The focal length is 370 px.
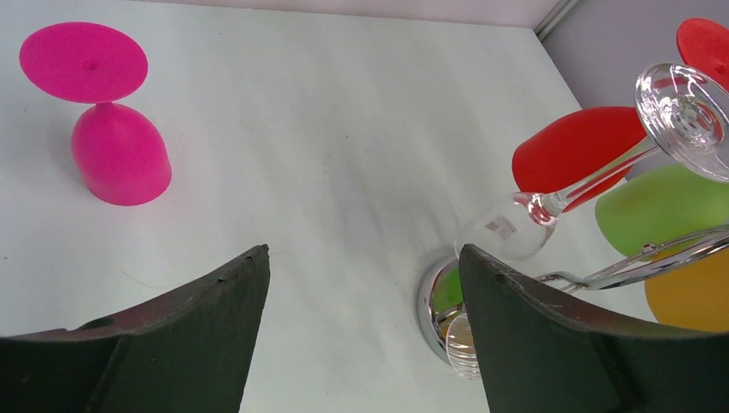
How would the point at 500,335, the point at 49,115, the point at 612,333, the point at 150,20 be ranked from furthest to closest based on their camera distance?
the point at 150,20 → the point at 49,115 → the point at 500,335 → the point at 612,333

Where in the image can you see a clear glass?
(516, 225)

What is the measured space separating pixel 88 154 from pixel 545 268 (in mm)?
593

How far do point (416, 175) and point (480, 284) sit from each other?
436 mm

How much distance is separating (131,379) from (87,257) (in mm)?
376

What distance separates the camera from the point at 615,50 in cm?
77.0

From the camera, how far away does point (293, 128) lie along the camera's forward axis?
50.7 centimetres

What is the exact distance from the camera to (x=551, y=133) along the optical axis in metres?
0.334

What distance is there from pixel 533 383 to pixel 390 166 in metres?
0.467

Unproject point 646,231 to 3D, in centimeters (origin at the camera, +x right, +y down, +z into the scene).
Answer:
(26.2, 2.3, 34.3)

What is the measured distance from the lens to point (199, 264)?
391 millimetres

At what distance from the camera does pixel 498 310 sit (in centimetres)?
10.6

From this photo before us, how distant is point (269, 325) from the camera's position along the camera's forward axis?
0.391 meters

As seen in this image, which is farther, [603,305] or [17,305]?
[603,305]

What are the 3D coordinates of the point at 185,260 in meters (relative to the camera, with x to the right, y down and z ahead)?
(-0.192, 0.056, 0.388)

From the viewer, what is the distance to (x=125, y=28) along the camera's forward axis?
0.475m

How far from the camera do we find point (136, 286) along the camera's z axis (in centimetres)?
36.2

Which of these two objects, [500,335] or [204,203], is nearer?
[500,335]
